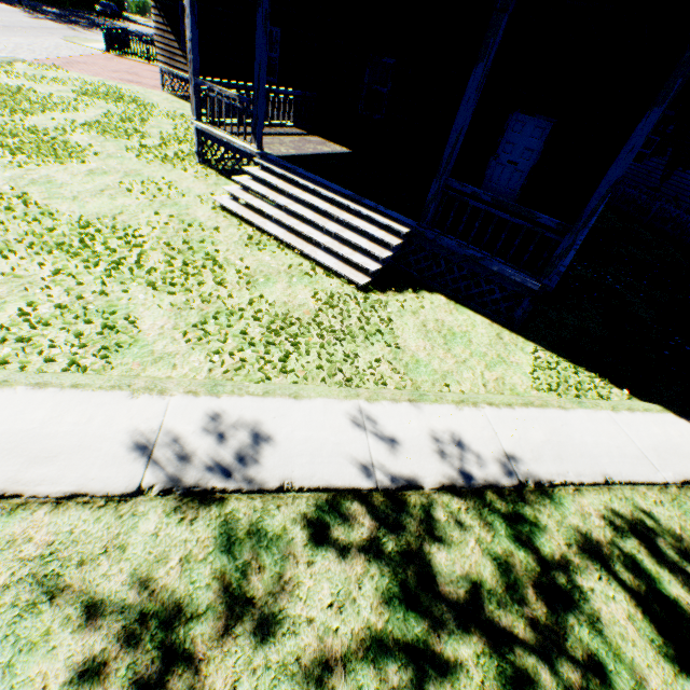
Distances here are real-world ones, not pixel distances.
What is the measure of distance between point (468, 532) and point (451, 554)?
1.06ft

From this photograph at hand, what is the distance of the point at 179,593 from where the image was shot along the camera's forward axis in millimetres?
2598

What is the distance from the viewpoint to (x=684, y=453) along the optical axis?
5.01m

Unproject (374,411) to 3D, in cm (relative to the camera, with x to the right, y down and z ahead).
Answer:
(37, 84, 436)

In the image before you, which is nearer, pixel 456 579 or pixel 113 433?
pixel 456 579

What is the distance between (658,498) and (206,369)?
231 inches

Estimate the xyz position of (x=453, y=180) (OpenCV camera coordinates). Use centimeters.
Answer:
(199, -302, 634)

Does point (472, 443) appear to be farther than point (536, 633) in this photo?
Yes

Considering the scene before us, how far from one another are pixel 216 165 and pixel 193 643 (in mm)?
10909

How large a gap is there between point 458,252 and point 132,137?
11.0m

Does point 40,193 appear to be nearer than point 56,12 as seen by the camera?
Yes

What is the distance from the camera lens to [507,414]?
15.9 ft

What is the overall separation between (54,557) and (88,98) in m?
17.2

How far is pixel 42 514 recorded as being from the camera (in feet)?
9.14

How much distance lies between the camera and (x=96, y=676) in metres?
2.20

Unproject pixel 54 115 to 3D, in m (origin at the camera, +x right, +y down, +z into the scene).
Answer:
(-9.15, -7.22, 10.87)

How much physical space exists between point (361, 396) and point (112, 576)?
2.94 m

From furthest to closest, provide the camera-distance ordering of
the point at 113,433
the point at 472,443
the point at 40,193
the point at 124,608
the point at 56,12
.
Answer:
1. the point at 56,12
2. the point at 40,193
3. the point at 472,443
4. the point at 113,433
5. the point at 124,608

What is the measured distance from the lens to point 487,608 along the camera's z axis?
2.96m

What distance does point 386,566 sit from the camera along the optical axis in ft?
9.96

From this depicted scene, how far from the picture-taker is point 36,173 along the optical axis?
24.8 ft

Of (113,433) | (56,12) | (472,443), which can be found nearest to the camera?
(113,433)

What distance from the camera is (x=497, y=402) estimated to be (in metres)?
4.96
